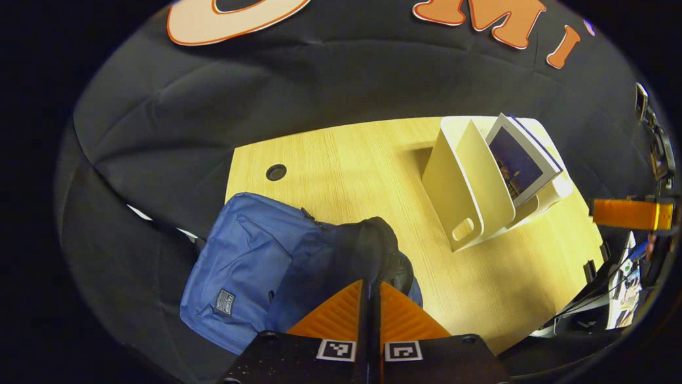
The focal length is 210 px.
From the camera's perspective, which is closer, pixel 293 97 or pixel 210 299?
pixel 210 299

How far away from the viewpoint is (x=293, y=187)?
20.68 inches

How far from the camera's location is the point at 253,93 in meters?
0.418

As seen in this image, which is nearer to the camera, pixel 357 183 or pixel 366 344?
pixel 366 344

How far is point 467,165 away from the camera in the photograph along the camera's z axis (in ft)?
1.322

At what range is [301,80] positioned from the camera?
418 millimetres

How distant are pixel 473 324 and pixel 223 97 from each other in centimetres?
79.9

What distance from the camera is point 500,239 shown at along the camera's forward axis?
38.2 centimetres

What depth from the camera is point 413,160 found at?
54.2 centimetres

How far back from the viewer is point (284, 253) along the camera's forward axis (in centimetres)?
32.2

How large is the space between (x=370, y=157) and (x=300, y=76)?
0.302m

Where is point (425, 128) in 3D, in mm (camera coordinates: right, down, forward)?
(267, -241, 614)

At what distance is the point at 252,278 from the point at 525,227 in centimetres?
63.9

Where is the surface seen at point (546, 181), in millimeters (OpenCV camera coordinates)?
(337, -28, 222)

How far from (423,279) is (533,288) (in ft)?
1.035

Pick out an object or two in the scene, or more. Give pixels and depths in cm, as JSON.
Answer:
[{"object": "counter", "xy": [354, 170], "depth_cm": 53.9}]

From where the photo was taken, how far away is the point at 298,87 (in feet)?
1.433

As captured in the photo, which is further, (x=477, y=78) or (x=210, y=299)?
(x=477, y=78)
